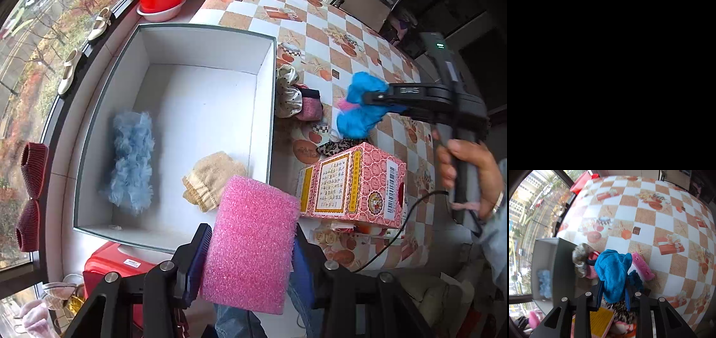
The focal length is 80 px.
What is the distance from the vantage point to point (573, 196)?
0.877 meters

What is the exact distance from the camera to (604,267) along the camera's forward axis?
96 millimetres

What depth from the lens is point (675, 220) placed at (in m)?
0.183

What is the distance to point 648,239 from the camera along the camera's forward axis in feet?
0.665

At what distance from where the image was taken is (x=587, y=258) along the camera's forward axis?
0.196 metres

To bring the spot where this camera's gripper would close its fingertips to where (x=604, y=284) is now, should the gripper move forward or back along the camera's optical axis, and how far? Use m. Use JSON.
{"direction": "back", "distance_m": 0.034}

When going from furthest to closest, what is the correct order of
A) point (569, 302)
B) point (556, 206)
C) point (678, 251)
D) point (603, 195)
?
point (556, 206), point (603, 195), point (678, 251), point (569, 302)

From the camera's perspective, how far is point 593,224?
250 mm

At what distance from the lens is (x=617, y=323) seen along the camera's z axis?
137 mm

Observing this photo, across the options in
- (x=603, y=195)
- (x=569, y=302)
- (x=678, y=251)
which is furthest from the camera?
(x=603, y=195)

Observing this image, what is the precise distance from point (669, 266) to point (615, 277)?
7.00 inches

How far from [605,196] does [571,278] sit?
33.3cm

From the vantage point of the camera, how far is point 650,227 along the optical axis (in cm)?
20.4

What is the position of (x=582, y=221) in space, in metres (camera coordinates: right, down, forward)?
(-0.119, -0.142, 0.265)

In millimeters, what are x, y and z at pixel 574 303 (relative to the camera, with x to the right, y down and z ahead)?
(-38, 43, 62)

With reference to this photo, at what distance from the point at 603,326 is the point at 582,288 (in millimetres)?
148

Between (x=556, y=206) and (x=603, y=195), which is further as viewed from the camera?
(x=556, y=206)

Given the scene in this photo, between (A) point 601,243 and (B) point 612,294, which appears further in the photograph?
(A) point 601,243

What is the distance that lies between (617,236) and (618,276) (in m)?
0.159

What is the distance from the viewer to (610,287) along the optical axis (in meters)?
0.090

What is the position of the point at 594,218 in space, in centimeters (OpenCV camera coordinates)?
(-6.8, -14.1, 25.2)

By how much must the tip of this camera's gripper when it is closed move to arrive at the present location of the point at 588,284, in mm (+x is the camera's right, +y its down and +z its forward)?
(-78, 44, 102)

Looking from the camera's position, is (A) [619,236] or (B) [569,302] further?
(A) [619,236]

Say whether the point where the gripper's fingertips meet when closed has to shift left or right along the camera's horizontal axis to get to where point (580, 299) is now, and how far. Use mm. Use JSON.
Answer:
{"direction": "left", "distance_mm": 32}

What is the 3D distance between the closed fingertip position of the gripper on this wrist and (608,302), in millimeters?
78

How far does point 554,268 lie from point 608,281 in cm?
15.2

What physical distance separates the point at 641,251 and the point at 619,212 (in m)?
0.147
